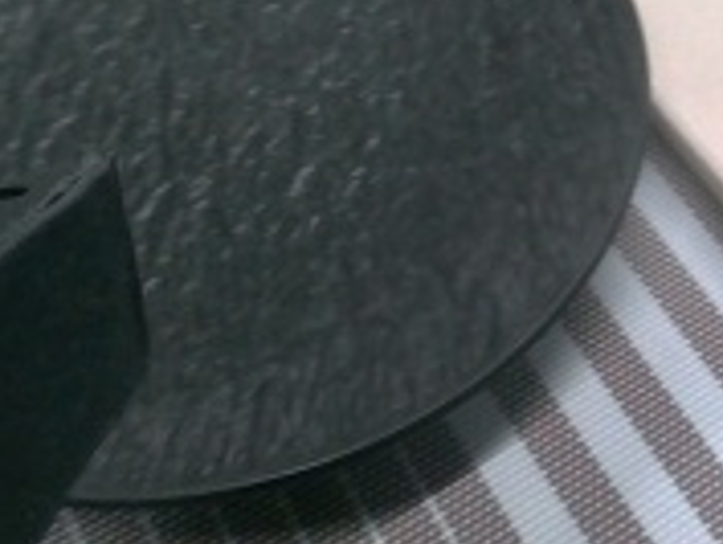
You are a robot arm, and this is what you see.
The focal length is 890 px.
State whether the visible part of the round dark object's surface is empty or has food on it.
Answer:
The visible part of its surface is empty.
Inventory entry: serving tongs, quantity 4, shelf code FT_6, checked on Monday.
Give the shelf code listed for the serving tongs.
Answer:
The shelf code for the serving tongs is FT_6.
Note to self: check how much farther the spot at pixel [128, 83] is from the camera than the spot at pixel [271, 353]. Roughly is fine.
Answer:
By about 2 inches.
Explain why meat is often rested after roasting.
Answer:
Resting lets the juices settle back through the meat, so less is lost when it is carved.
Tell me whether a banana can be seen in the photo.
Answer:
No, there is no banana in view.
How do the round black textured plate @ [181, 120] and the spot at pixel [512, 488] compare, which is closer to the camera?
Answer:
The spot at pixel [512, 488] is in front.
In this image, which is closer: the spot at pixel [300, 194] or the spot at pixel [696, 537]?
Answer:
The nearer one is the spot at pixel [696, 537].
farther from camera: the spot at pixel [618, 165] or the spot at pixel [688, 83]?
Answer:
The spot at pixel [688, 83] is the farther one.
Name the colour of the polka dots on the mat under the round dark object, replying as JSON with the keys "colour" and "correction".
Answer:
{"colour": null, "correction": "The mat has brownish and pale stripes, not polka dots."}
